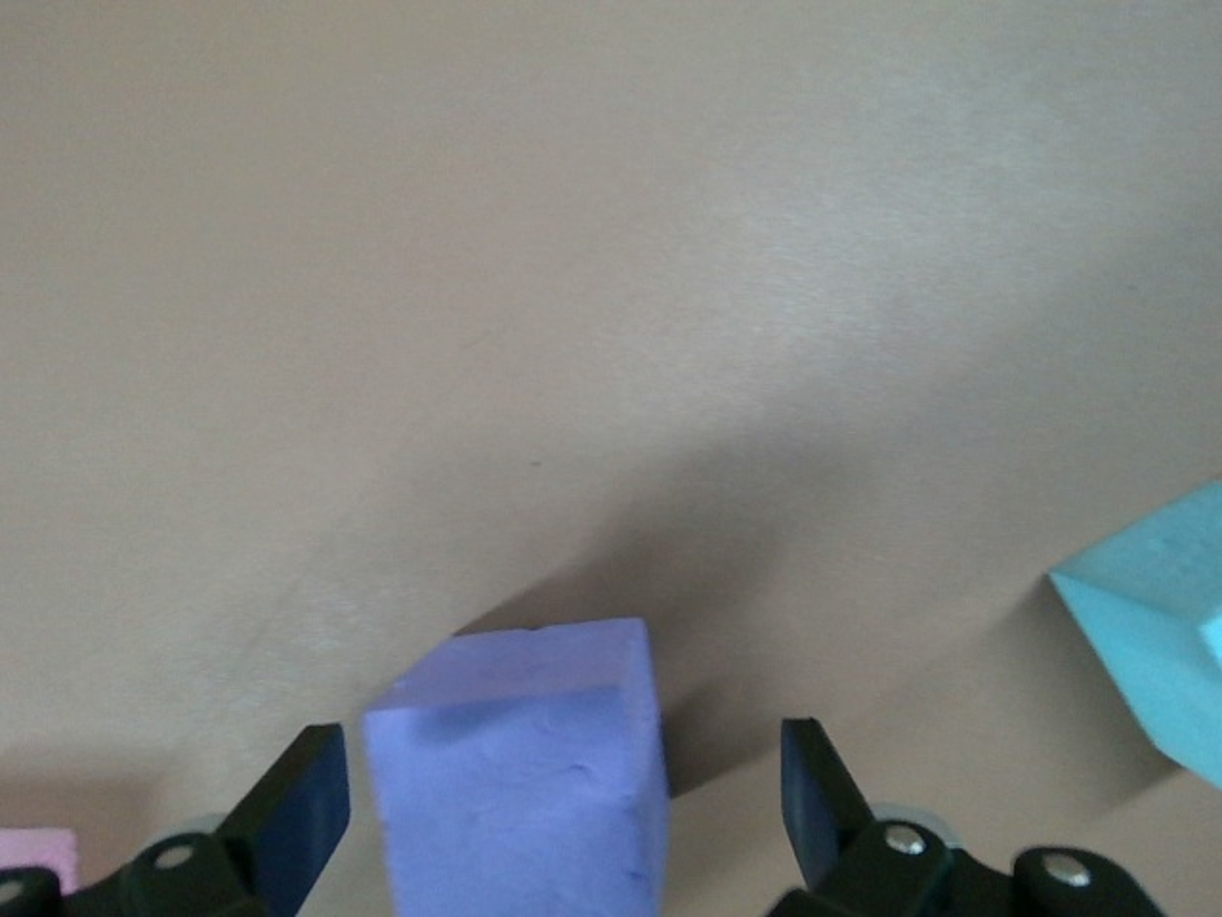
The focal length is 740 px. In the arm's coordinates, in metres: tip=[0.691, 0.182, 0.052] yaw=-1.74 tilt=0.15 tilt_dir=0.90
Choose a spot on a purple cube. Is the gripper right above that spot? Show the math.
Purple cube: pixel (520, 795)
Going straight down, the gripper lands at: (566, 730)
Error right in the image ≈ -0.010 m
Error up in the image ≈ -0.013 m
Image right, in the arm's axes = (cos(yaw), sin(yaw)) = (cos(-1.74), sin(-1.74)) = (-0.168, -0.986)
Image up, in the arm's axes = (-sin(yaw), cos(yaw)) = (0.986, -0.168)
Move = error right × image right + error up × image up = -0.010 × (-0.168, -0.986) + (-0.013) × (0.986, -0.168) = (-0.011, 0.012) m
Target = tip + move = (0.691, 0.182) + (-0.011, 0.012) = (0.680, 0.194) m
Length of the move = √((-0.011)² + 0.012²) = 0.016 m
Lined up (within 0.02 m)? 0.016 < 0.02, so yes
